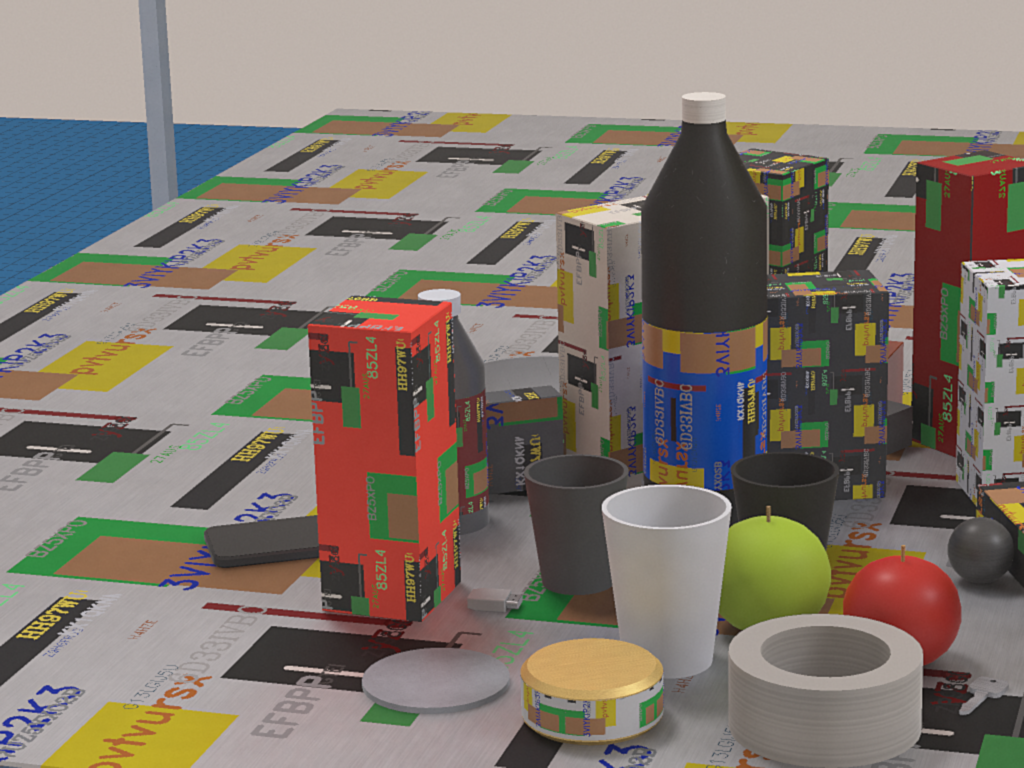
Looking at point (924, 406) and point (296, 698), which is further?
point (924, 406)

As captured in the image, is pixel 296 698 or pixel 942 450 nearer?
pixel 296 698

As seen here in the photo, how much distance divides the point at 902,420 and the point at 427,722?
0.60 metres

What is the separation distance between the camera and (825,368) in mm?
1861

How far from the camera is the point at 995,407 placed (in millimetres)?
1837

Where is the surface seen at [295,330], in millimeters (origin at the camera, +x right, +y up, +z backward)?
(-199, 49, -2364)

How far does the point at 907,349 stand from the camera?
2.26 meters

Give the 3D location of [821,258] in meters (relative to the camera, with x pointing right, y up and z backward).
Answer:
(0.249, 0.101, -2.074)

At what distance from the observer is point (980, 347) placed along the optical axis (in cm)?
183.8

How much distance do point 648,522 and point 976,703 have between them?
0.770ft

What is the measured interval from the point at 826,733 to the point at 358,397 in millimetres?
388

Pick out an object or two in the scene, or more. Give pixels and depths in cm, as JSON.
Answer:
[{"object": "box", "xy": [385, 456], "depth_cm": 166.3}]

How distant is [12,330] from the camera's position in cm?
238.9

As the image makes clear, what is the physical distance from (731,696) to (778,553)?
0.463ft

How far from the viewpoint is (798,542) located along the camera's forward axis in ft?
5.34

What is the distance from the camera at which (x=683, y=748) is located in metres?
1.50

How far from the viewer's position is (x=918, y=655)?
1499mm

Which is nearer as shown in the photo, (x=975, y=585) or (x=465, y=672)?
(x=465, y=672)
